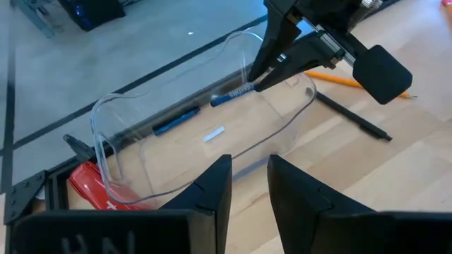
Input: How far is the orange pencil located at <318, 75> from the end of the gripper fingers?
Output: approx. 13.8 inches
